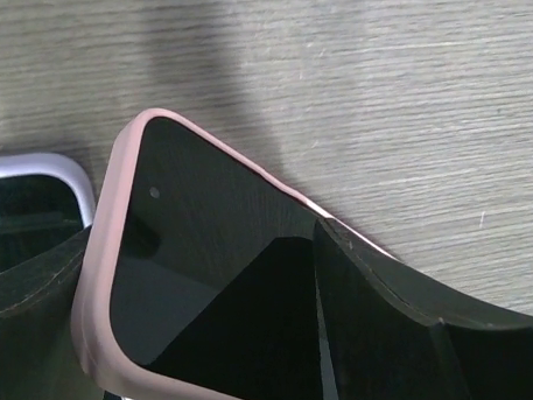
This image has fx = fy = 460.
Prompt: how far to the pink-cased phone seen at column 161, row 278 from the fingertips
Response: 4.6 centimeters in a straight line.

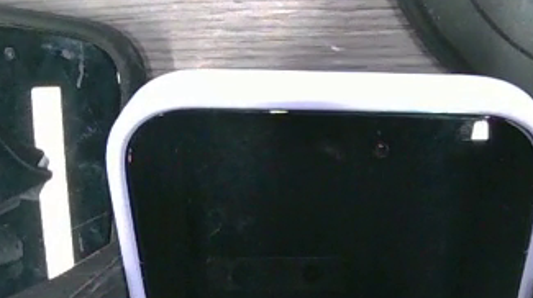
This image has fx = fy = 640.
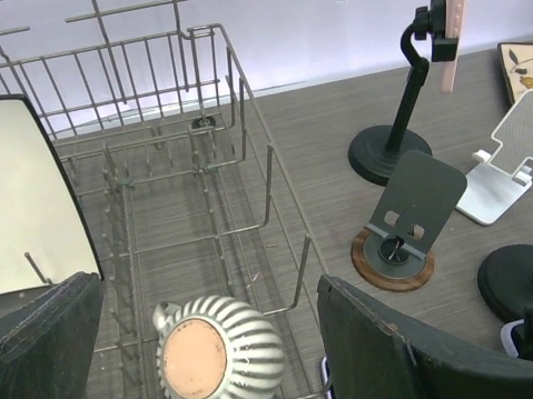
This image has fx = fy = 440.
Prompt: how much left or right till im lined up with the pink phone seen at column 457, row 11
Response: Estimate: 22.4 centimeters right.

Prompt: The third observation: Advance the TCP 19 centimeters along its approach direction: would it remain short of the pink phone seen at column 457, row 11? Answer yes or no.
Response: Yes

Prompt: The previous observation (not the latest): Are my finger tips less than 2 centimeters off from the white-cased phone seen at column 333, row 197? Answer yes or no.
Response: No

